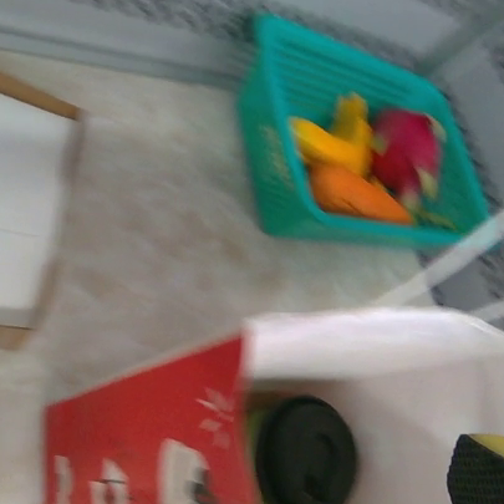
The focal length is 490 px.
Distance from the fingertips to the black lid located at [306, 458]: 10.4 inches.
